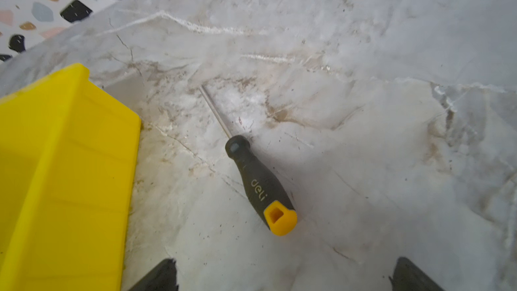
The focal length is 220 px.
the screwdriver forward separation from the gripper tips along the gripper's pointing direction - 57 mm
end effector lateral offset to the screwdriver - left by 9 mm
